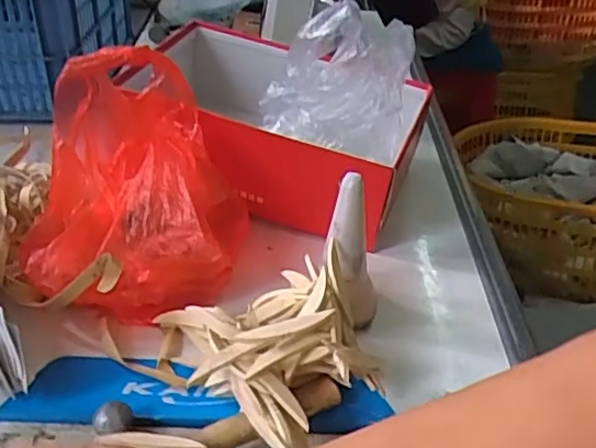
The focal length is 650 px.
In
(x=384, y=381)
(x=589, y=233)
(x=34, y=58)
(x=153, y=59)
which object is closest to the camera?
(x=384, y=381)

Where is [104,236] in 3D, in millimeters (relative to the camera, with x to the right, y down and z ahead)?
(-182, 12, 611)

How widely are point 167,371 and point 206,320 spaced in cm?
6.8

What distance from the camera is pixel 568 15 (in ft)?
7.62

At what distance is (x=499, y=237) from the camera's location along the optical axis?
1535mm

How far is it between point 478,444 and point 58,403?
1.202 feet

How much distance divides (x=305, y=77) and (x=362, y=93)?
60mm

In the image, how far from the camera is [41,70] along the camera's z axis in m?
0.93

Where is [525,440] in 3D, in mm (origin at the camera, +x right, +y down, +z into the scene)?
(98, 94, 284)

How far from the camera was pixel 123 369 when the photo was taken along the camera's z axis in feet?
1.79

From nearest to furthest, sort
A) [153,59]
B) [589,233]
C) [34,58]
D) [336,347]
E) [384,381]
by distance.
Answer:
[336,347] → [384,381] → [153,59] → [34,58] → [589,233]

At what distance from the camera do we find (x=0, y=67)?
3.027 ft

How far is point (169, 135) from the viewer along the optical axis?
608 mm

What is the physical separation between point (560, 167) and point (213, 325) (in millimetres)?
1355

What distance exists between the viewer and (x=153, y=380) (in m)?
0.54

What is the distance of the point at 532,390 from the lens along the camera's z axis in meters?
0.29

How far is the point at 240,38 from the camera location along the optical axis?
805mm

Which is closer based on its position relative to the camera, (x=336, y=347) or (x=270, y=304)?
(x=336, y=347)

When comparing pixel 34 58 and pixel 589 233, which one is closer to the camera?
pixel 34 58

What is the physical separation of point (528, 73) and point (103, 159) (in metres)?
2.03

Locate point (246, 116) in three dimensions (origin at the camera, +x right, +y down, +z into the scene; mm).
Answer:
(-70, -145, 882)

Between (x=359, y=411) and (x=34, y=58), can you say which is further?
(x=34, y=58)

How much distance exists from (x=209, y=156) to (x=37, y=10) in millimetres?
388
